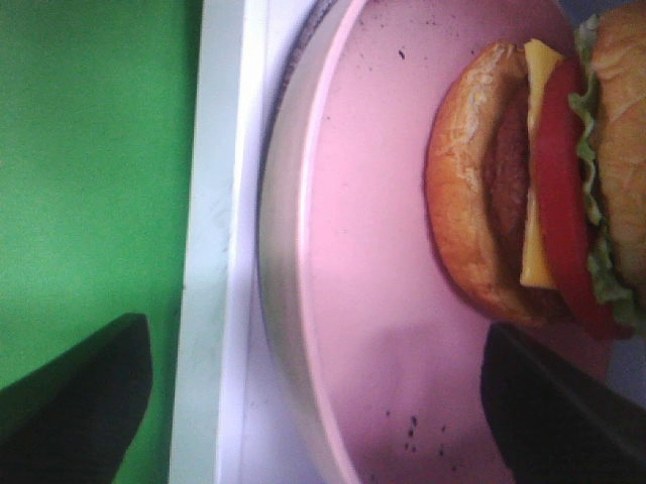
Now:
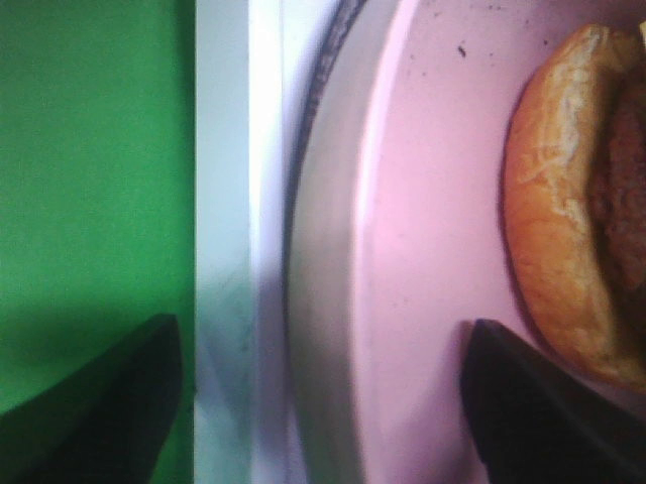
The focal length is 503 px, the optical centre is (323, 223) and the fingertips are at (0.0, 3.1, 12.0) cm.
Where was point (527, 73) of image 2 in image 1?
[455, 74]
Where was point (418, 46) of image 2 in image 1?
[366, 48]
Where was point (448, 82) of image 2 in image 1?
[389, 77]
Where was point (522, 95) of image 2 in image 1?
[448, 91]
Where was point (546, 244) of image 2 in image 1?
[450, 200]
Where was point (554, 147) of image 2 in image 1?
[461, 129]
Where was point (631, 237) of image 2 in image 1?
[506, 195]
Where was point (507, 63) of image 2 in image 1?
[438, 65]
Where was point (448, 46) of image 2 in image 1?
[391, 50]
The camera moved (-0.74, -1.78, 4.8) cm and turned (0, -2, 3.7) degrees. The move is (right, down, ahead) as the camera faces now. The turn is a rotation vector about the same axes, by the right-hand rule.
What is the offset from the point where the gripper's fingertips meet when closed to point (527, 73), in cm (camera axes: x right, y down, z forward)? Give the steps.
In image 1: (455, 74)
Lens distortion: small
Corrected for the turn = (455, 74) rotated by (0, 2, -3.7) degrees = (464, 64)
Disparity in x = 464 - 527 = -63 px
Pixels from centre = 464 - 323 = 141 px
Depth = (focal length * move right - pixels from centre * move ahead) / disparity = (503 * (-0.74) - 141 * 4.8) / (-63) = (-372.22 - 676.8) / (-63) = -1049.02 / (-63) = 16.7 cm
Right of the camera = (x - centre x) * depth / focal length = (527 - 323) * 16.7 / 503 = 6.8 cm
Down from the camera = (y - centre y) * depth / focal length = (73 - 223) * 16.7 / 503 = -5.0 cm
From the fingertips = (right, down, depth) - fingertips = (6.8, -5.0, 16.7) - (0.0, 3.1, 12.0) = (6.8, -8.1, 4.7) cm
Would closing now pinch that exact spot? no
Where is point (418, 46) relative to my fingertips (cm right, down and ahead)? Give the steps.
In image 1: (366, 48)
Lens distortion: small
Corrected for the turn = (366, 48) rotated by (0, 2, -3.7) degrees = (372, 44)
Disparity in x = 372 - 418 = -46 px
Pixels from centre = 372 - 323 = 49 px
Depth = (focal length * move right - pixels from centre * move ahead) / disparity = (503 * (-0.74) - 49 * 4.8) / (-46) = (-372.22 - 235.2) / (-46) = -607.42 / (-46) = 13.2 cm
Right of the camera = (x - centre x) * depth / focal length = (418 - 323) * 13.2 / 503 = 2.5 cm
Down from the camera = (y - centre y) * depth / focal length = (46 - 223) * 13.2 / 503 = -4.6 cm
From the fingertips = (right, down, depth) - fingertips = (2.5, -4.6, 13.2) - (0.0, 3.1, 12.0) = (2.5, -7.7, 1.2) cm
Would closing now pinch that exact spot? no
